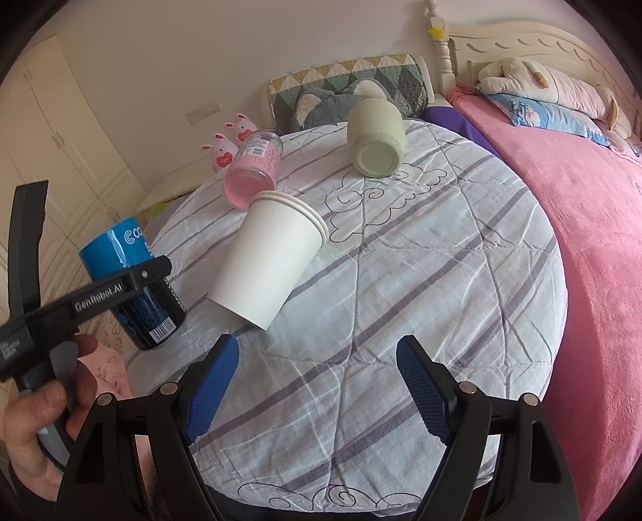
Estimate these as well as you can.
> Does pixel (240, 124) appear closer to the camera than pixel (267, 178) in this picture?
No.
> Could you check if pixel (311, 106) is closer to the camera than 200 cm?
Yes.
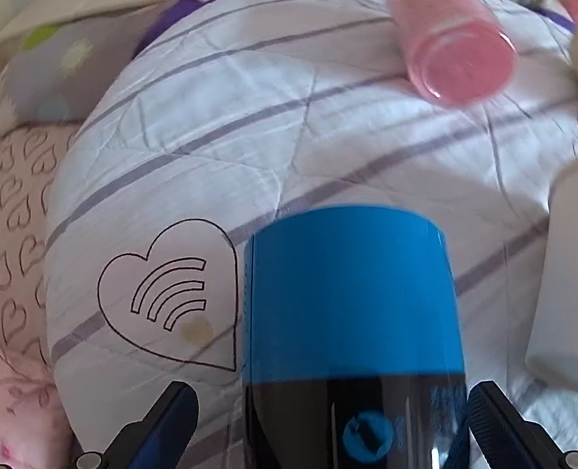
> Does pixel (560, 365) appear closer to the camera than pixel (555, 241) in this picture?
Yes.
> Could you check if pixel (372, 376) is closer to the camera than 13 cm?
Yes.
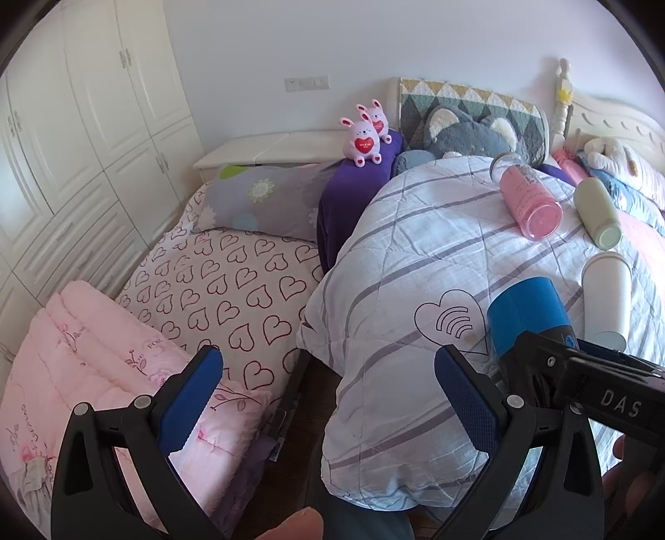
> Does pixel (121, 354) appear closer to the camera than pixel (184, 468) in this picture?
No.
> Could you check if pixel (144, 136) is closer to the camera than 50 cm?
No.
